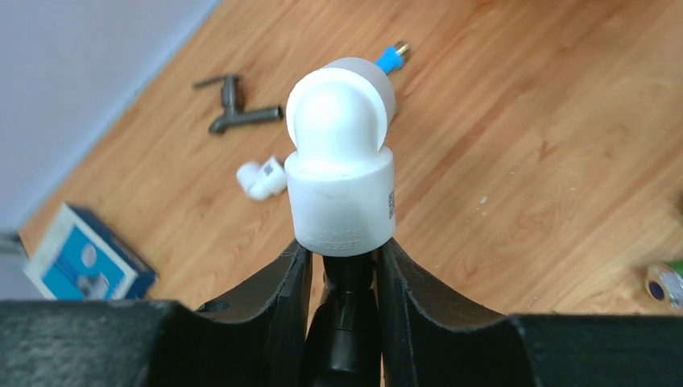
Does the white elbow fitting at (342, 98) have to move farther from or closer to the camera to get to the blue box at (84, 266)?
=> Farther
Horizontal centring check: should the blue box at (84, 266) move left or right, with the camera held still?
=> Right
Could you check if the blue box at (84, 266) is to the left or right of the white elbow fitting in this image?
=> Left
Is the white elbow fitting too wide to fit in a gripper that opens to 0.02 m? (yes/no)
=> Yes
